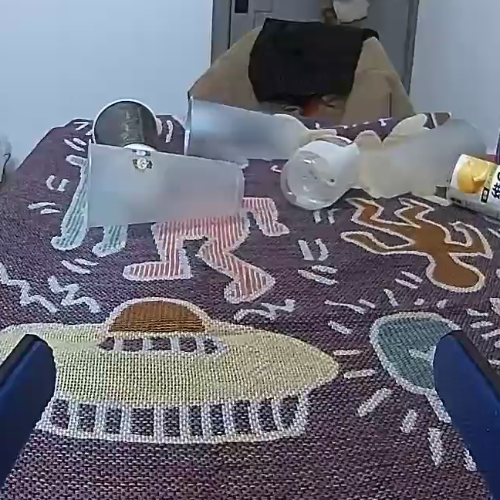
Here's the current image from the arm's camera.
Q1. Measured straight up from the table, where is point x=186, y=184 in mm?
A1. Its height is 39 mm.

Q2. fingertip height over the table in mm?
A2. The tips are 134 mm up.

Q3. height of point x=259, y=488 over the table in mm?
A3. It's 0 mm up.

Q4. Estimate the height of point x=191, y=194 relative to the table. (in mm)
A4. It's 29 mm up.

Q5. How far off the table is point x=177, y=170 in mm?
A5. Its height is 55 mm.

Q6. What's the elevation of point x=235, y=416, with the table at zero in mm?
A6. Its height is 0 mm.

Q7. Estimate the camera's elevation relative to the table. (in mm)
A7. It's 221 mm up.

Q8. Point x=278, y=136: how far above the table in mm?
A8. Its height is 29 mm.

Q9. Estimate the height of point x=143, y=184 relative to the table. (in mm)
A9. It's 46 mm up.

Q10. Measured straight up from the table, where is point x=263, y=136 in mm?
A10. It's 30 mm up.

